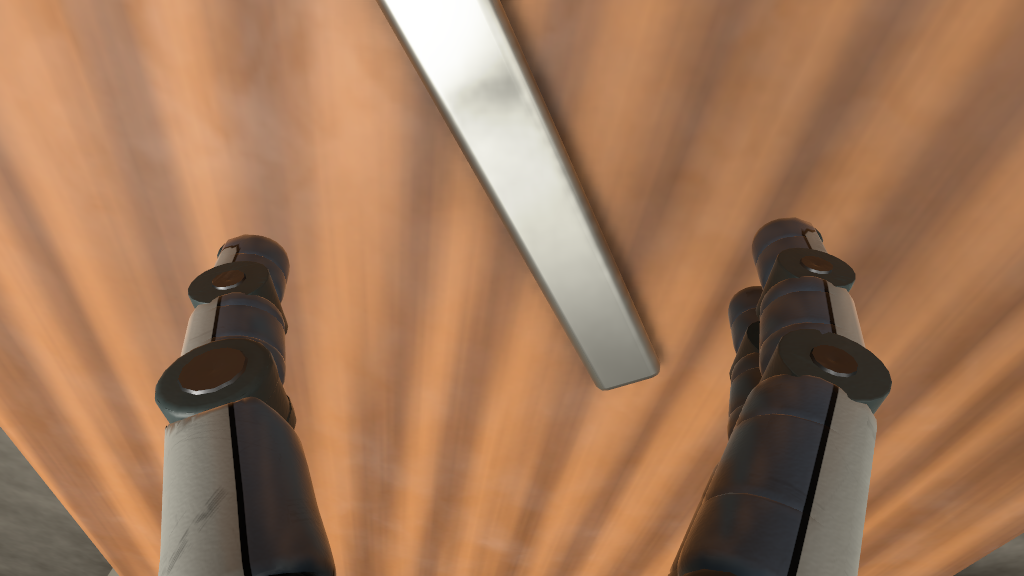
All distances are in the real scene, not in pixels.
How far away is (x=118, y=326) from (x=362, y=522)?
215mm

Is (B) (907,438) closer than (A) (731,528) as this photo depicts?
No

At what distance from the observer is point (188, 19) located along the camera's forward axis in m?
0.160

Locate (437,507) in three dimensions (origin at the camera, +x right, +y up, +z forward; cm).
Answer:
(-5.4, -15.9, 34.1)

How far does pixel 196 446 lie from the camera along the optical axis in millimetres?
65

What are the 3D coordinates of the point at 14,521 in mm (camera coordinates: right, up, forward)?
(-2185, -1025, 2070)

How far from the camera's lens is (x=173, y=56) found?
0.548 ft

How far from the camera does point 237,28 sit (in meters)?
0.161

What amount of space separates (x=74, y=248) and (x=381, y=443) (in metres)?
0.185

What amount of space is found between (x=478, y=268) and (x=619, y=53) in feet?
0.340

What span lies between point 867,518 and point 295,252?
0.400m

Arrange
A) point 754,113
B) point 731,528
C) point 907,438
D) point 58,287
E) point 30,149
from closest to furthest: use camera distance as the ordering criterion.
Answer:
point 731,528 → point 754,113 → point 30,149 → point 58,287 → point 907,438

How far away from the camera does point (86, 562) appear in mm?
2292

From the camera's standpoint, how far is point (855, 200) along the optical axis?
0.188 metres

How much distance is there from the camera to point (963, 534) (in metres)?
0.331

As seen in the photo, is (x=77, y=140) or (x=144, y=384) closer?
(x=77, y=140)

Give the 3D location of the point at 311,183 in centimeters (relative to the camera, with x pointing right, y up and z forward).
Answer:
(-8.2, 4.3, 19.4)

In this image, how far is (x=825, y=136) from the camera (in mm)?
173

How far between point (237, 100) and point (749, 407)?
194 millimetres

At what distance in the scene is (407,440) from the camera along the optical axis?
295 mm

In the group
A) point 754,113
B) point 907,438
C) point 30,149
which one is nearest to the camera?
point 754,113

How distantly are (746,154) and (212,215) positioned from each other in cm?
22.1
